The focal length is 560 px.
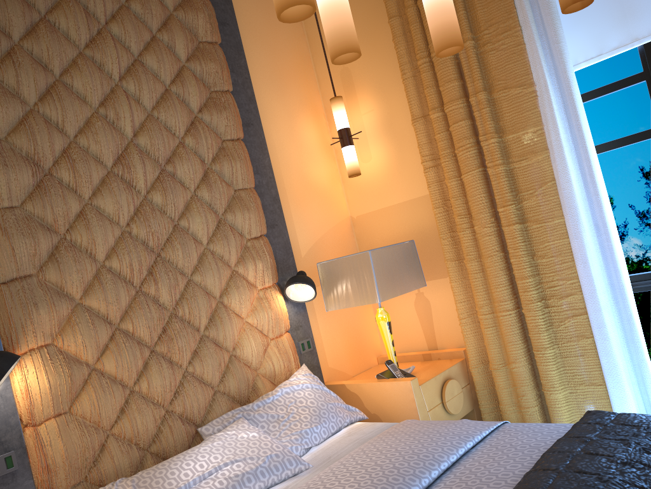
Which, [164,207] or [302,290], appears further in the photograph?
[302,290]

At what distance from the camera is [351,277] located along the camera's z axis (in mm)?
3232

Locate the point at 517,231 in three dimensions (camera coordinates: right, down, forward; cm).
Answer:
(104, -13, 305)

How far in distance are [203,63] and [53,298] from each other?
1.58m

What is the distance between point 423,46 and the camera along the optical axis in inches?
128

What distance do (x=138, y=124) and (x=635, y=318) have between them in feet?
8.83

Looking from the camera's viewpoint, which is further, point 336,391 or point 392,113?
point 392,113

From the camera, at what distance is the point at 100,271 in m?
2.56

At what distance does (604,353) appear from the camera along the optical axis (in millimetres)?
2888

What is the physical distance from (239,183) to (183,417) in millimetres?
1317

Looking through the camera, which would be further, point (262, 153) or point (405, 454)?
point (262, 153)

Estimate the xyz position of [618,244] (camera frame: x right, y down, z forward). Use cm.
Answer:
(149, -6, 287)

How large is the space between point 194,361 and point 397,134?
1948 mm

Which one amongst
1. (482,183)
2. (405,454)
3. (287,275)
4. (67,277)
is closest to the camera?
(405,454)

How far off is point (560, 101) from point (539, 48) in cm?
29

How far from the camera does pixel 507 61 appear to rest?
3.00m

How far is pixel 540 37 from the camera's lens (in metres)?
2.93

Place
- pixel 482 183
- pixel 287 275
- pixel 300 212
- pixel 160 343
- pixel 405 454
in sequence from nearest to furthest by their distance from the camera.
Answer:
pixel 405 454
pixel 160 343
pixel 482 183
pixel 287 275
pixel 300 212

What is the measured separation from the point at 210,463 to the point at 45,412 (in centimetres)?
70

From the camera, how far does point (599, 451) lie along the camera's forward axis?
184 cm

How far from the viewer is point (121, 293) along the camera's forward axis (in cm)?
259

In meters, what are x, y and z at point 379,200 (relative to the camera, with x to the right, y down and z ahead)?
(0.37, -0.38, 3.87)

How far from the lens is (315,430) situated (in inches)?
110
